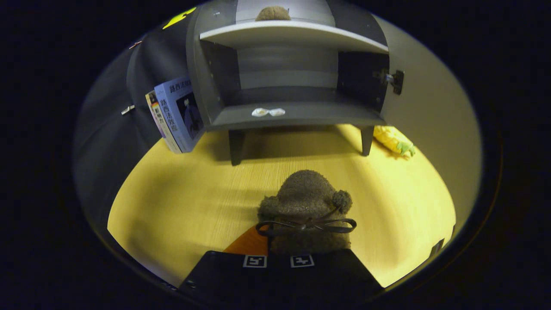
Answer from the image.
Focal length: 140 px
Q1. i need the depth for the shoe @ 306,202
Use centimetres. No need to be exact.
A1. 12 cm

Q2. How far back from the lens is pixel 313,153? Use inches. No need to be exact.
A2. 13 in

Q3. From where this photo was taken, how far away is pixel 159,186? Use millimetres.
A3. 263 mm

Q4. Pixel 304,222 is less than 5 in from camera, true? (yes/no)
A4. yes

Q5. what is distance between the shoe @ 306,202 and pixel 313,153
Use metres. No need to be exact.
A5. 0.23 m

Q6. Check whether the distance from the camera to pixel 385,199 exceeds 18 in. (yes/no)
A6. no

